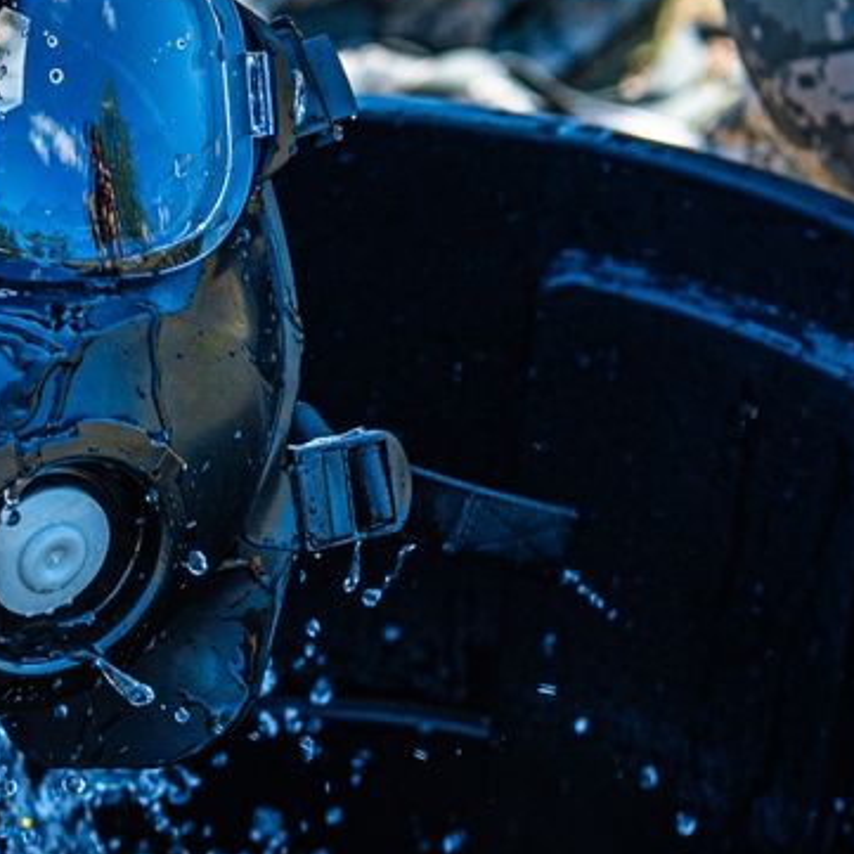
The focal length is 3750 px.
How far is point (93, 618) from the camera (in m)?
0.987
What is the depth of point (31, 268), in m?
0.945
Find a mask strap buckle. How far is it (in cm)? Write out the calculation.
Pixel: (303, 86)
Edge pixels: (285, 17), (318, 145)
Size in the image = sqrt((318 - 285)**2 + (145 - 17)**2) = 132 px
Actual size ~ 3.5 cm
Distance = focal length * actual size / size in the image = 3750 * 3.5 / 132 = 99.4 cm
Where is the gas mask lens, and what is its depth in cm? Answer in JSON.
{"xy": [102, 114], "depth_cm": 94.4}
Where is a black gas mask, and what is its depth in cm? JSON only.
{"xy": [27, 377], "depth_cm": 93.8}
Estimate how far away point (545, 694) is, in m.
1.332
